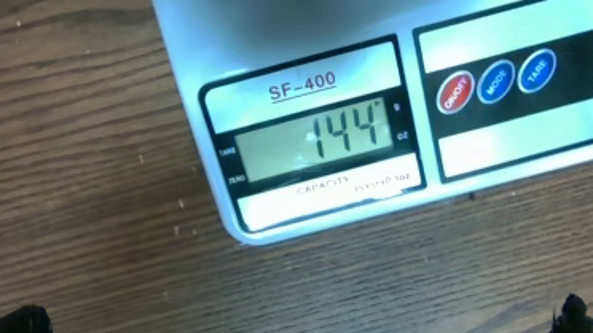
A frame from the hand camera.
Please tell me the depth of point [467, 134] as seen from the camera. 7.1 in
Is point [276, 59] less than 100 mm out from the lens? no
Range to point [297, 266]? 8.2 in
